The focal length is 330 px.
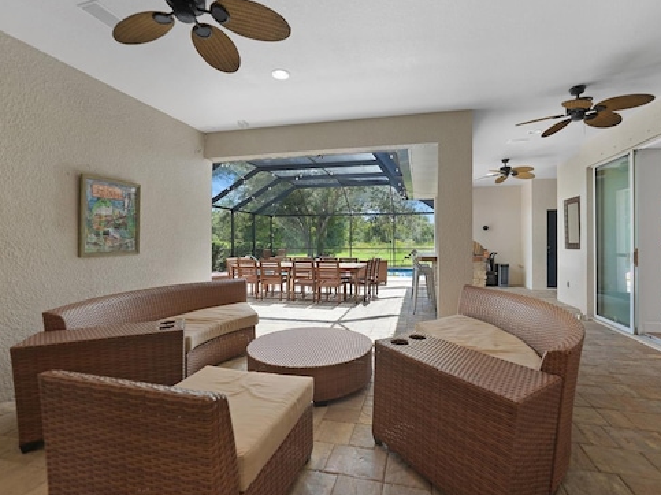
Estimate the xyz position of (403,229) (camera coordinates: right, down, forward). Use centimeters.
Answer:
(246, -62, 1070)

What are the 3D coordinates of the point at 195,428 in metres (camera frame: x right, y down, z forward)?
(-0.41, 0.56, 1.05)

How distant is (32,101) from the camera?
2.80 m

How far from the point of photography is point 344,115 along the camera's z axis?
13.3 ft

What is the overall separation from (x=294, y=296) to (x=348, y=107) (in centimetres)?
418

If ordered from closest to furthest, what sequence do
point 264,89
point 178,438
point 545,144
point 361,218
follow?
point 178,438, point 264,89, point 545,144, point 361,218

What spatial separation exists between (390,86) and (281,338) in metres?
2.69

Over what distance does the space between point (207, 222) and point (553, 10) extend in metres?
4.50

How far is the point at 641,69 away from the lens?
2.82m

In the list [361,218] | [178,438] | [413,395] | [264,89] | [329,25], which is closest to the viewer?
[178,438]

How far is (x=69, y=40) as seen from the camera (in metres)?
2.68

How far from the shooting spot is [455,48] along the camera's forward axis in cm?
258

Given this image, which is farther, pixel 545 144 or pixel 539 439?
pixel 545 144

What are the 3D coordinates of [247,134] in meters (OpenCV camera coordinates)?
(-1.15, -1.60, 4.65)

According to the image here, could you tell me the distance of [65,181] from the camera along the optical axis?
306 centimetres

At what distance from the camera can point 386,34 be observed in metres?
2.44

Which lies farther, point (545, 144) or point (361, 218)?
point (361, 218)

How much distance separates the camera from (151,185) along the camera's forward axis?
394 centimetres

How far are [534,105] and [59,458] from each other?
4769 millimetres

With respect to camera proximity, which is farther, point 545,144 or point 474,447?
point 545,144

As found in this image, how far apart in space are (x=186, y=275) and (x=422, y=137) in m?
3.57

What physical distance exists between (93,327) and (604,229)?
244 inches

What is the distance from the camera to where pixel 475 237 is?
9.15 metres
